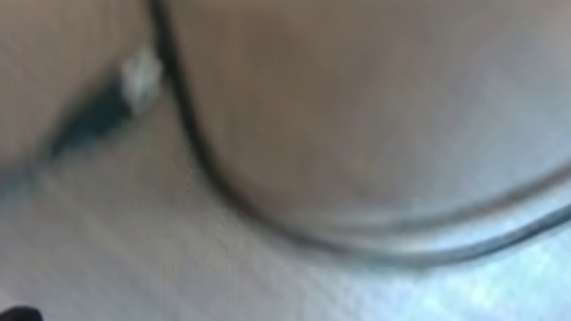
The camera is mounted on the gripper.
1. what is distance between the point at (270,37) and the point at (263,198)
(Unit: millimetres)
Around 58 mm.
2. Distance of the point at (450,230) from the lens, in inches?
Around 10 in.
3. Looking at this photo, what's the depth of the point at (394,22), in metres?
Around 0.25 m.
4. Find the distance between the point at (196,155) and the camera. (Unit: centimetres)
Around 26 cm.
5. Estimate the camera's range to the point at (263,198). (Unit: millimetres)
Around 262 mm.
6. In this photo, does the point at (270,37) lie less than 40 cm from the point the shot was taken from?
Yes.
